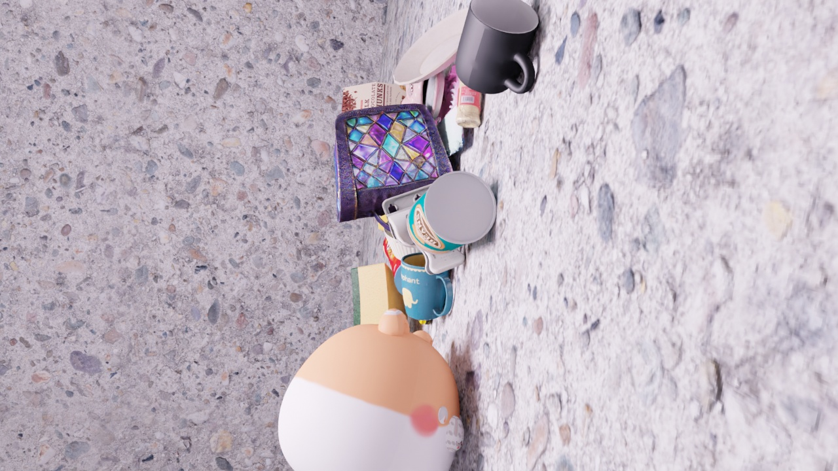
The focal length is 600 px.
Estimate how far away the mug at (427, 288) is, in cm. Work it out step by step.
Endpoints: (421, 253), (421, 323)
True size: about 12.1 cm
Apparent size = 323 - 253 = 70 px
Distance = focal length * true size / apparent size = 600 * 12.1 / 70 = 103.7 cm
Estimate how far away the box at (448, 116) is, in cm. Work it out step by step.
Endpoints: (448, 69), (457, 152)
True size: about 15.1 cm
Apparent size = sqrt((457 - 448)^2 + (152 - 69)^2) = 83 px
Distance = focal length * true size / apparent size = 600 * 15.1 / 83 = 109.2 cm
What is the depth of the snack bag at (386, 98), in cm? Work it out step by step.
Endpoints: (342, 90), (442, 101)
True size: about 22.2 cm
Apparent size = sqrt((442 - 342)^2 + (101 - 90)^2) = 101 px
Distance = focal length * true size / apparent size = 600 * 22.2 / 101 = 131.9 cm
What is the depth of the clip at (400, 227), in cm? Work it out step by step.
Endpoints: (406, 192), (436, 274)
True size: about 14.0 cm
Apparent size = sqrt((436 - 406)^2 + (274 - 192)^2) = 87 px
Distance = focal length * true size / apparent size = 600 * 14.0 / 87 = 96.6 cm
